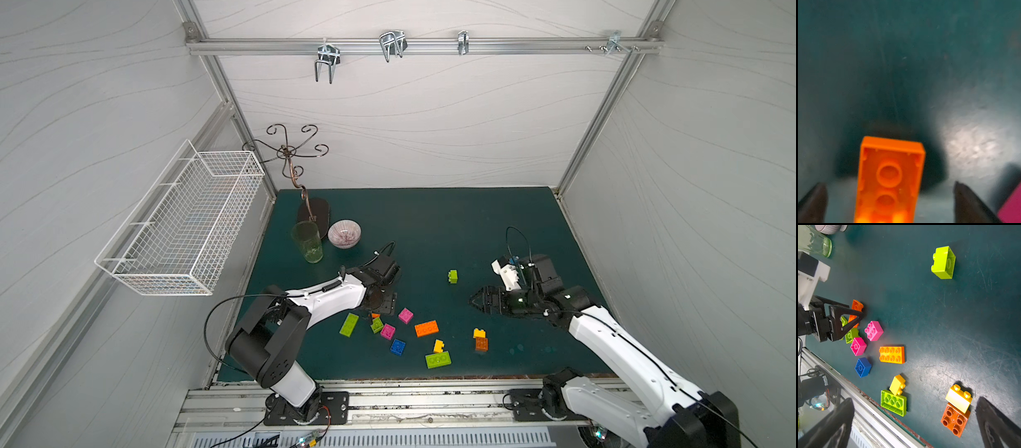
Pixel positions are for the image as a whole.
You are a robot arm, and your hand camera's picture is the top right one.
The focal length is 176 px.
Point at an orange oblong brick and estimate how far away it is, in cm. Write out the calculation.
Position in the image: (888, 196)
Edge pixels: (856, 196), (916, 202)
Span in the image = sqrt((916 - 856)^2 + (202 - 196)^2) = 60 px
True span: about 3.0 cm
Depth = focal length * true span / span in the image = 176 * 3.0 / 60 = 8.8 cm
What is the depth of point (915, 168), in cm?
8.7
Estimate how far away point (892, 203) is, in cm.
9.0
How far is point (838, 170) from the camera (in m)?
0.101
